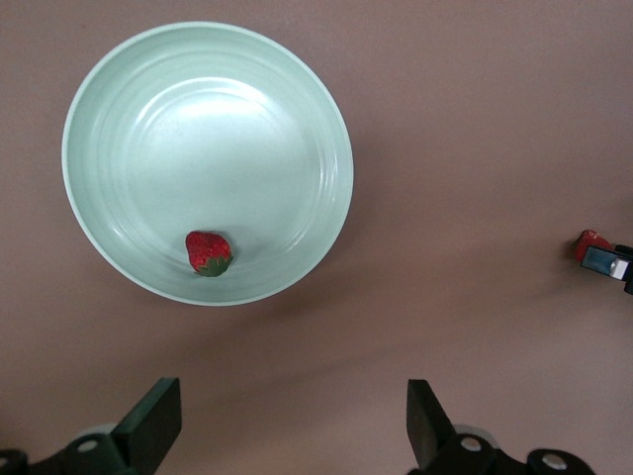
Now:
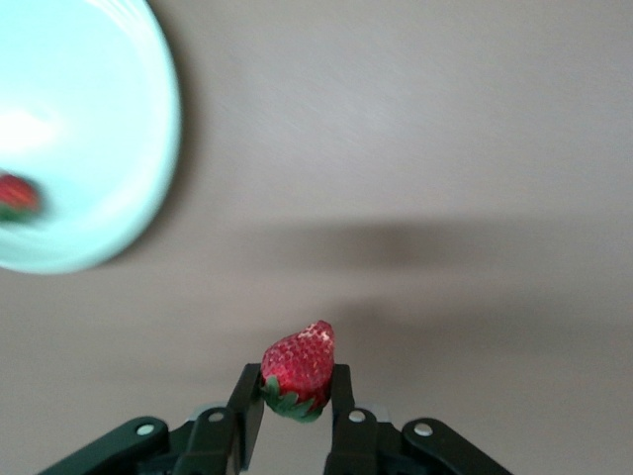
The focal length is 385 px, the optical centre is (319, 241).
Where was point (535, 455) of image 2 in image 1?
[578, 312]
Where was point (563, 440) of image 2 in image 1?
[591, 298]
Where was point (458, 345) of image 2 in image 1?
[532, 262]
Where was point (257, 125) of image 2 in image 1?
[394, 154]
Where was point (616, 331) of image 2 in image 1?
[613, 226]
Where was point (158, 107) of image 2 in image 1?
[337, 159]
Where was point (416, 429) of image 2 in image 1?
on the gripper
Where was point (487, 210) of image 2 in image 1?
[540, 175]
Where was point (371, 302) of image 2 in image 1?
[480, 252]
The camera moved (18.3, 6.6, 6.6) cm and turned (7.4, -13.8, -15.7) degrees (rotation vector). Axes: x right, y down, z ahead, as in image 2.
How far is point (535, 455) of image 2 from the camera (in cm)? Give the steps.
Match in image 1: (578, 312)
Lens distortion: small
Without the rotation = (578, 312) rotated by (-7.4, 13.8, 15.7) degrees = (713, 491)
Disparity in x = 713 - 535 = 178 px
Pixels from centre = 713 - 319 = 394 px
Depth = (focal length * move right - pixels from centre * move ahead) / disparity = (385 * 18.3 - 394 * 6.6) / 178 = (7045.5 - 2600.4) / 178 = 4445.1 / 178 = 25.0 cm
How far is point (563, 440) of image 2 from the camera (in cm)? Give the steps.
Match in image 1: (591, 298)
Lens distortion: small
Without the rotation = (591, 298) rotated by (-7.4, 13.8, 15.7) degrees = (736, 480)
Disparity in x = 736 - 563 = 173 px
Pixels from centre = 736 - 319 = 417 px
Depth = (focal length * move right - pixels from centre * move ahead) / disparity = (385 * 18.3 - 417 * 6.6) / 173 = (7045.5 - 2752.2) / 173 = 4293.3 / 173 = 24.8 cm
